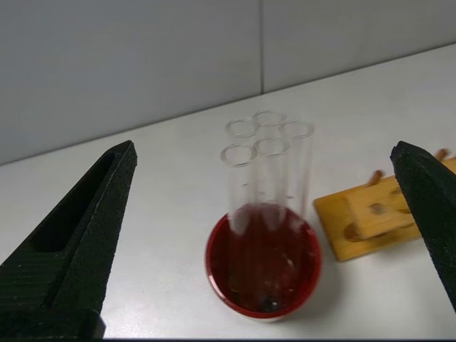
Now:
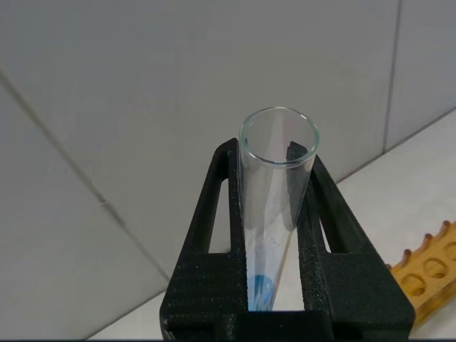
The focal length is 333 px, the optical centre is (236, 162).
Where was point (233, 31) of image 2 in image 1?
out of view
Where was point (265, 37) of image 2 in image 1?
out of view
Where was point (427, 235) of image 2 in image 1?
out of view
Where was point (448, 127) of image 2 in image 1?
out of view
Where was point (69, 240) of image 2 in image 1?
out of view
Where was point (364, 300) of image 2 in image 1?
on the gripper
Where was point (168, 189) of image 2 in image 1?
out of view
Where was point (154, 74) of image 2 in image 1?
out of view
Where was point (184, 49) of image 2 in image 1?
out of view
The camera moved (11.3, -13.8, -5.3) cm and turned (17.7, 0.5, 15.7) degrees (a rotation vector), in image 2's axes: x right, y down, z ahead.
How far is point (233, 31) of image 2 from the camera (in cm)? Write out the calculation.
Same point in image 1: out of view, so can't triangulate
Depth by eye ≈ 31.1 cm
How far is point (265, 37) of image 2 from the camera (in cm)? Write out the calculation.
Same point in image 1: out of view, so can't triangulate
Depth by eye ≈ 33.0 cm
